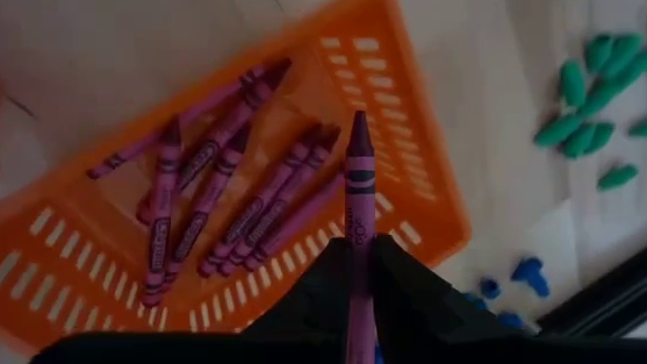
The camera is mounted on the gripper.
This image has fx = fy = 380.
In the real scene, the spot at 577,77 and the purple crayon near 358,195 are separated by 18.6cm, point to point.
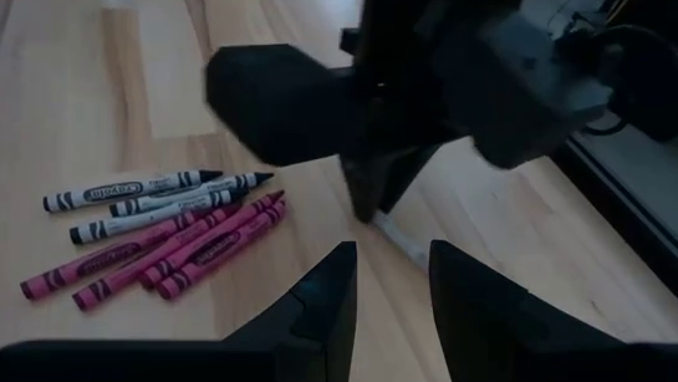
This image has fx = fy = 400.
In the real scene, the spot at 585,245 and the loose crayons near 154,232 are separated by 27.1cm, point to point.
